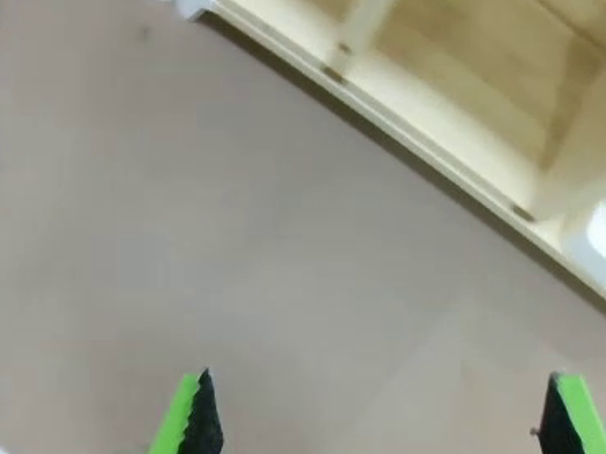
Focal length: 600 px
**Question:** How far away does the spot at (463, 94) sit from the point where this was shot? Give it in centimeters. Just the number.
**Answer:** 47.2

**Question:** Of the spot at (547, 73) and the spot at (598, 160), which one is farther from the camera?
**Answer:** spot at (547, 73)

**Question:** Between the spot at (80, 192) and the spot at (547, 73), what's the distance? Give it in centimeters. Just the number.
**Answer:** 41.7

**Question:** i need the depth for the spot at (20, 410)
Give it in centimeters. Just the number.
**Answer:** 43.1

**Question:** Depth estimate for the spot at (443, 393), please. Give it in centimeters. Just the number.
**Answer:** 49.4

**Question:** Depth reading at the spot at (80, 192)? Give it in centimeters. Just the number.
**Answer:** 47.3

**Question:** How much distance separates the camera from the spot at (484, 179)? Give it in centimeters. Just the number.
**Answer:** 46.4

